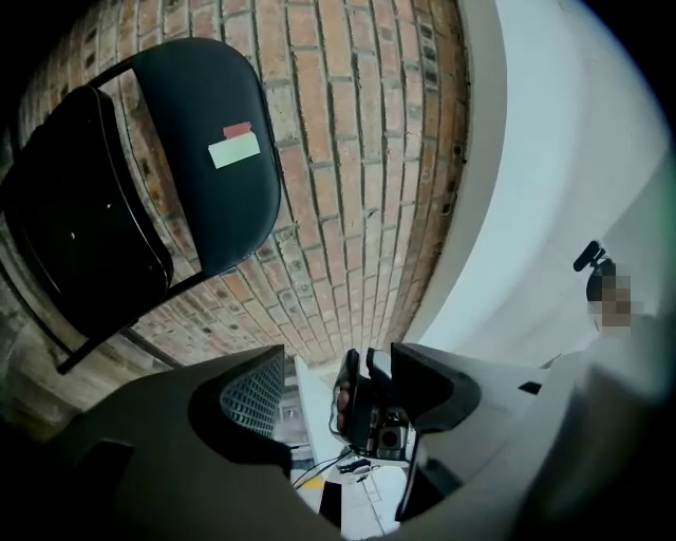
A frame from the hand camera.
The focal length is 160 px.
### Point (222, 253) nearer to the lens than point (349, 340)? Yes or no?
Yes

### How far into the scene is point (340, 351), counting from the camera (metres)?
0.869 meters

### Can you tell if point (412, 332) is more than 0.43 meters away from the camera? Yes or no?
Yes

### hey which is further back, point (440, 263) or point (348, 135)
Point (440, 263)

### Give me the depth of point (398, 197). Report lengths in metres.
0.376 meters

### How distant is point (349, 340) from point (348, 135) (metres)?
0.842 meters

